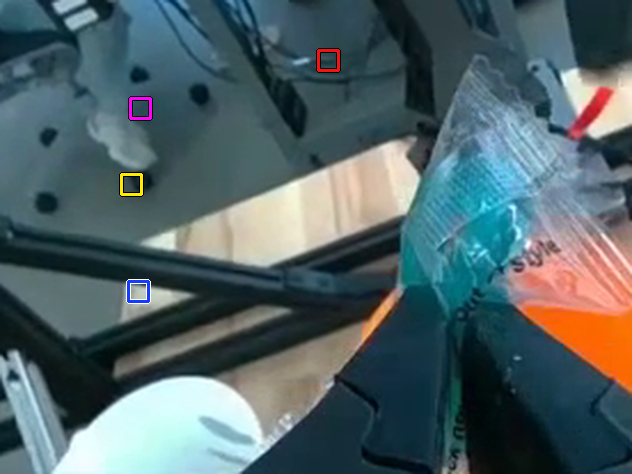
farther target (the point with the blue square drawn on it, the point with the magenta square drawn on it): The point with the magenta square drawn on it
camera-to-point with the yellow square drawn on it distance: 2.27 m
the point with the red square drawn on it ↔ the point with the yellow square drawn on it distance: 0.74 m
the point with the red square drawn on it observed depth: 1.92 m
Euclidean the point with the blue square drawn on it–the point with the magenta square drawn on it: 1.94 m
